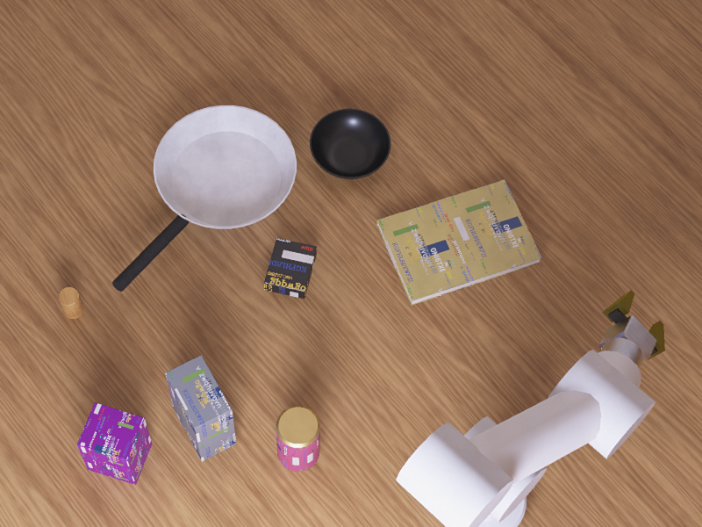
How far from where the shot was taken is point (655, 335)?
208.9 cm

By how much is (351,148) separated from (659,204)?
21.10 inches

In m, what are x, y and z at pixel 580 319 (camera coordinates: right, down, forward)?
(0.376, 0.091, 2.326)

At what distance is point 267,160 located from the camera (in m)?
2.437

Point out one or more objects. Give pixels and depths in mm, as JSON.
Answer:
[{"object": "box", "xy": [115, 443], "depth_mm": 2084}]

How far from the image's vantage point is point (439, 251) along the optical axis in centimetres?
235.3

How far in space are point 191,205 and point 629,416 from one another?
863mm

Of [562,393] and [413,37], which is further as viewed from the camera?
[413,37]

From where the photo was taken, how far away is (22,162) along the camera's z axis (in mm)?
2425

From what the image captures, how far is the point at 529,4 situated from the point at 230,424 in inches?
39.33

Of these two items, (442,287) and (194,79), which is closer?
(442,287)

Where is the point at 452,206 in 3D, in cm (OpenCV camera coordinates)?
(17.1, -9.5, 239.1)

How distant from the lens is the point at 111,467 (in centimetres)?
213.5

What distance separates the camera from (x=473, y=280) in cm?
233.1

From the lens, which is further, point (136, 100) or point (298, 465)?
point (136, 100)

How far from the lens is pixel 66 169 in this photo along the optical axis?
242.1 cm

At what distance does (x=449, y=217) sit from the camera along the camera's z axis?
238.2 centimetres

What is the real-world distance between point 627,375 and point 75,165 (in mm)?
1022
